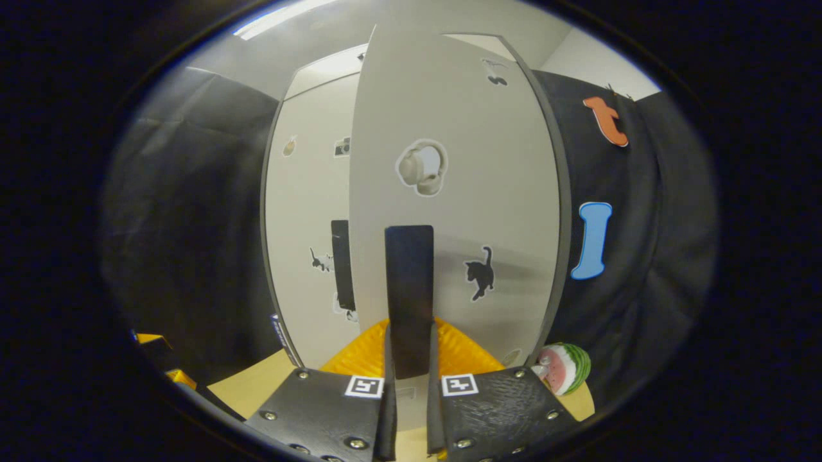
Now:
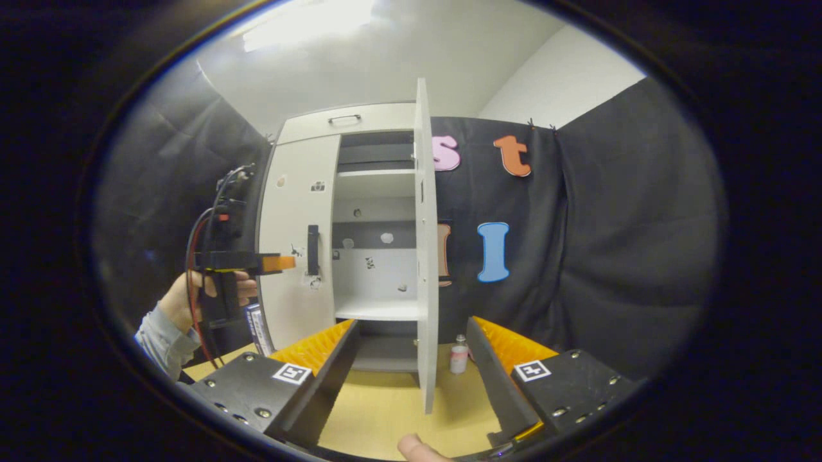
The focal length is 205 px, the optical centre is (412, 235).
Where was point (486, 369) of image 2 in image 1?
on the gripper
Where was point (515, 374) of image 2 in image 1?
on the gripper
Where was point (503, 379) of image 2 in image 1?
on the gripper
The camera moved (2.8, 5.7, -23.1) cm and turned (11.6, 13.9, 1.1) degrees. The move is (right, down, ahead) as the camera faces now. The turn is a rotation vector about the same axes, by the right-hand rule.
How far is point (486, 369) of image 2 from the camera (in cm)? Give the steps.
Same point in image 1: it moves with the camera, so can't triangulate
Depth by eye ≈ 9.3 cm
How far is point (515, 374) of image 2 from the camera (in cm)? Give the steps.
Same point in image 1: it moves with the camera, so can't triangulate
Depth by eye ≈ 6.5 cm
